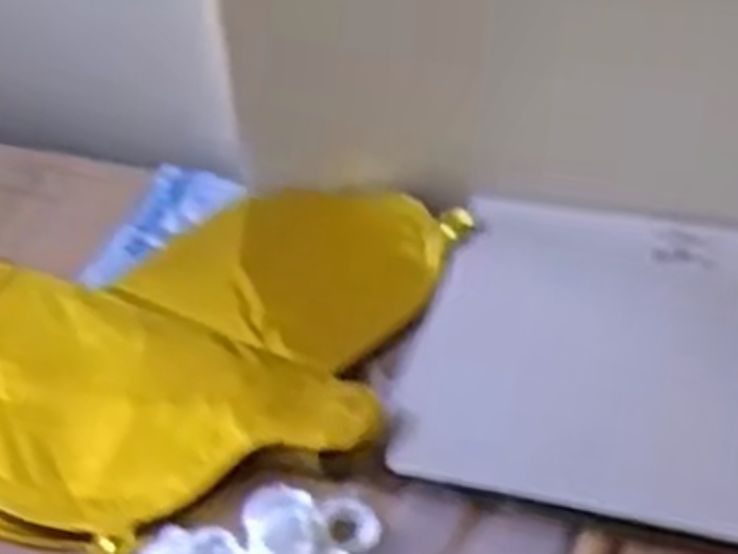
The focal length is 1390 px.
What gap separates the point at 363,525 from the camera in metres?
0.55

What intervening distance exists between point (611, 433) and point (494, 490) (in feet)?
0.18

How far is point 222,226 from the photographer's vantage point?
2.346ft

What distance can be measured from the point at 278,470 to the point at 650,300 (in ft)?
0.61

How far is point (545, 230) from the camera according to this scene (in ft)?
2.22

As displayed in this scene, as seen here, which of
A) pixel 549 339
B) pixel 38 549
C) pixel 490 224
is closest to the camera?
pixel 38 549

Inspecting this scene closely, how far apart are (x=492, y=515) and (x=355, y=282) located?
0.482 feet

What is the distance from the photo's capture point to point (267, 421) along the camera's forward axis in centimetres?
59.7

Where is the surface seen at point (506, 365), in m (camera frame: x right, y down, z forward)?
(0.059, 0.038, 0.609)

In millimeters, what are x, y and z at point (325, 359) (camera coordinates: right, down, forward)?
(-20, 37, 628)

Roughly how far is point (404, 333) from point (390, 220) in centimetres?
7.4

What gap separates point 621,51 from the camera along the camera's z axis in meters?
0.73

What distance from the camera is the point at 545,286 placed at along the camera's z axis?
2.110 feet

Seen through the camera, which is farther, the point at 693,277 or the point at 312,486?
the point at 693,277

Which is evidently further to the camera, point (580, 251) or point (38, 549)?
point (580, 251)

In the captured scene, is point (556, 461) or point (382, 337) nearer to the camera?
point (556, 461)

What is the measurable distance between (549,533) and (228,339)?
6.87 inches

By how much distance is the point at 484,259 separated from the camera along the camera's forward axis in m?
0.66

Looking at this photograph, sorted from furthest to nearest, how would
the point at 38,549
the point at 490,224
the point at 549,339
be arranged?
the point at 490,224
the point at 549,339
the point at 38,549

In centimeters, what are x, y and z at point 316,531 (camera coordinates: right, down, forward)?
(-2.1, 10.0, 54.3)

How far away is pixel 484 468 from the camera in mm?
572

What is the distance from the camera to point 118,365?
62.4 cm

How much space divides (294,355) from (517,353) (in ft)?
0.33
